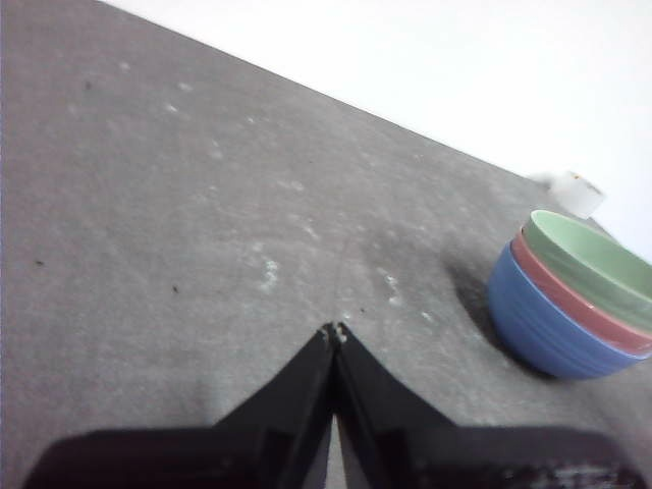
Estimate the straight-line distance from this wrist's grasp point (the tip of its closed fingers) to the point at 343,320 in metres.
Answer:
0.215

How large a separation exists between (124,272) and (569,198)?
103.3cm

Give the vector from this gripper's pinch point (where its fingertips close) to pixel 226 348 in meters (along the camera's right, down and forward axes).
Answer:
(-0.063, 0.034, 0.140)

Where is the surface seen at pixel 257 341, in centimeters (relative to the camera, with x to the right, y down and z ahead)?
(-4.8, 6.0, 28.8)

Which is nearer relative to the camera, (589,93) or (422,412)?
(422,412)

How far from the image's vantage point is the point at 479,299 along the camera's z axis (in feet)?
1.599

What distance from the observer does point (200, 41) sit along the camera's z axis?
0.704 meters

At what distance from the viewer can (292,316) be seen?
0.321 meters

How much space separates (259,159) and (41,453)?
1.155ft

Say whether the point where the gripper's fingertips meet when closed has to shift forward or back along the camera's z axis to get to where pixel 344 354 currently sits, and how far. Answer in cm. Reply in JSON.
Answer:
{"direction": "back", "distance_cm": 2.4}

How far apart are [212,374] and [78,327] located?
0.072 meters

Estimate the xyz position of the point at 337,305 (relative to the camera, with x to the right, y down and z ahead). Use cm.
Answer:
(0.3, 4.6, 35.6)

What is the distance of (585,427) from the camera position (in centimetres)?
39.3

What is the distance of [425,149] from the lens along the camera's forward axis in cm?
85.2

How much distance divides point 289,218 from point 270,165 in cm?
9.5

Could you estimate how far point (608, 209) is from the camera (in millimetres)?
1223

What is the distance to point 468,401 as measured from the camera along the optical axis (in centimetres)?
34.5

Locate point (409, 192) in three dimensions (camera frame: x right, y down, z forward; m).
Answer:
(0.103, -0.073, 0.636)

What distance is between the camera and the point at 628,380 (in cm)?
51.0

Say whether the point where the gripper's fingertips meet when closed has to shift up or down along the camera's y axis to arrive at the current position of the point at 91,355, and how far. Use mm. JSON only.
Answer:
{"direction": "down", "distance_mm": 27}

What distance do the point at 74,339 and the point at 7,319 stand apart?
31 millimetres

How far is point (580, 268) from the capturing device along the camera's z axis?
0.357 metres

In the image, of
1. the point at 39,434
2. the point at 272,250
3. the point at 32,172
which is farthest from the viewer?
the point at 272,250

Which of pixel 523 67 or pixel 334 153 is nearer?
pixel 334 153

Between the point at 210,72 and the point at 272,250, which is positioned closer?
the point at 272,250

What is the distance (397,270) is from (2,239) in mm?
312

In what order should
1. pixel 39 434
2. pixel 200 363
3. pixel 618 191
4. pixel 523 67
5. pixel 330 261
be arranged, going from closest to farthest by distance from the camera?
pixel 39 434, pixel 200 363, pixel 330 261, pixel 523 67, pixel 618 191
